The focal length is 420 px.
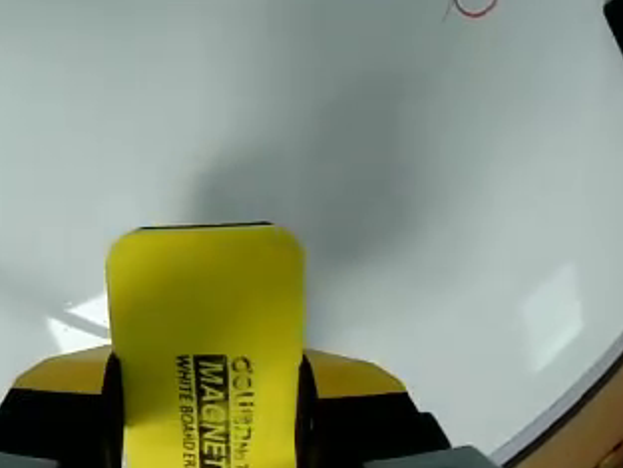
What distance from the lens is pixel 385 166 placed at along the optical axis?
0.636 feet

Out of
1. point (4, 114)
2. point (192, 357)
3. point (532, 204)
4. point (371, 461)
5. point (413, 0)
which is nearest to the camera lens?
point (371, 461)

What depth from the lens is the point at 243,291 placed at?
9.6 cm

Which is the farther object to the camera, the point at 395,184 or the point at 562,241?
the point at 562,241

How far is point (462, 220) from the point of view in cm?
20.5

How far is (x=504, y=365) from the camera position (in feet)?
0.722

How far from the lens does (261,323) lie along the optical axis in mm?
97

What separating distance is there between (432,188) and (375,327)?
0.072m

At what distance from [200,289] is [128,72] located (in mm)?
124

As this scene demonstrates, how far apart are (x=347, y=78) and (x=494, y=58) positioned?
0.306 ft

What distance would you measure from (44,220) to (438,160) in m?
0.190

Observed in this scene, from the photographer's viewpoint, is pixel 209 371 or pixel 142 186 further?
pixel 142 186

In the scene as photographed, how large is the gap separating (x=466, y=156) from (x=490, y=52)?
63 mm

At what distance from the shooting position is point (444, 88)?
199 millimetres

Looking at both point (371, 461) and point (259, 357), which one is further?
point (259, 357)

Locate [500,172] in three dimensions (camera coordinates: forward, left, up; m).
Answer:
(0.209, -0.104, 0.029)

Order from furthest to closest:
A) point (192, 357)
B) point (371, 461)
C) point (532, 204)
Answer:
point (532, 204) → point (192, 357) → point (371, 461)

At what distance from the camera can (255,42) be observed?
0.177 meters

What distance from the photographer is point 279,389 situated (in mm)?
98

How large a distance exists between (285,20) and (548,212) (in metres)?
0.180

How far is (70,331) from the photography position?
168 millimetres

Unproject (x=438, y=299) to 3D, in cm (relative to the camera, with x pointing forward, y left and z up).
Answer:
(20.5, -6.5, -3.4)

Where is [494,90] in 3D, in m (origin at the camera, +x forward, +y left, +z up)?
(0.206, -0.105, 0.072)
